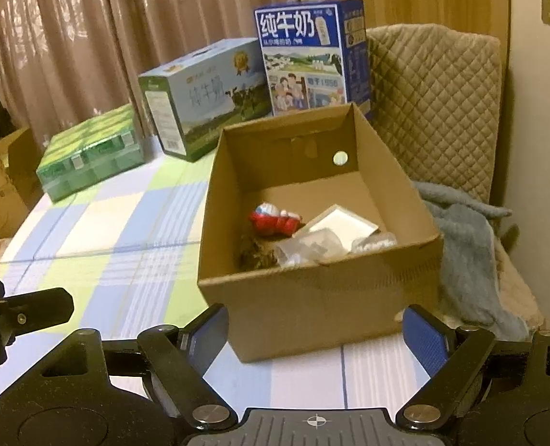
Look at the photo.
Which is the far one, pixel (449, 30) or pixel (270, 239)? pixel (449, 30)
Please estimate how far pixel (270, 239) lies from pixel (449, 30). Give it in metres. Digits only. 0.657
please estimate depth for pixel (105, 119)
Give it in metres. Digits only. 0.867
Which of these two is further from the camera: pixel (127, 174), pixel (172, 293)? pixel (127, 174)
I'd like the distance from the camera to pixel (525, 190). Give it in metres. Digits only. 0.808
Tell me if pixel (11, 178) is beyond 1.8 m from the camera. Return a boolean. False
